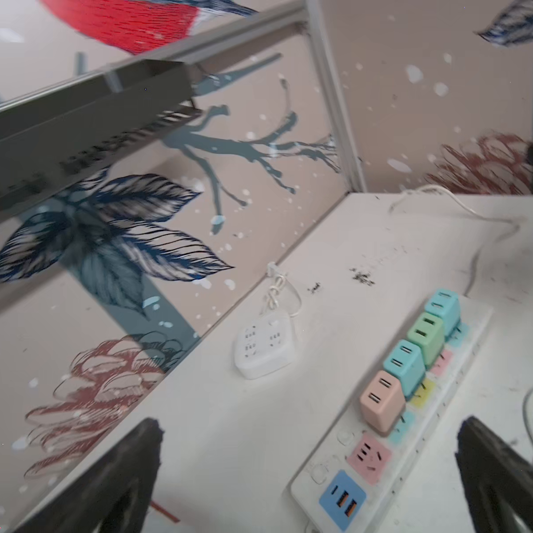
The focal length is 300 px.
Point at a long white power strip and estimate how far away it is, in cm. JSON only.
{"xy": [319, 483], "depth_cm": 29.1}
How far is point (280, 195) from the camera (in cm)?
72.7
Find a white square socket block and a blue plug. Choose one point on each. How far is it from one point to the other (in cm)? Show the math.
White square socket block: pixel (265, 347), depth ≈ 46.1 cm
Blue plug: pixel (443, 304), depth ≈ 34.3 cm
Offset across the image ≈ 23.3 cm
Depth offset = 46.1 − 34.3 = 11.8 cm
Total distance = √(offset across the image² + depth offset²) = √(23.3² + 11.8²) = 26.1 cm
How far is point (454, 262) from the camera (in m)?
0.495
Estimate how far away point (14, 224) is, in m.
0.417
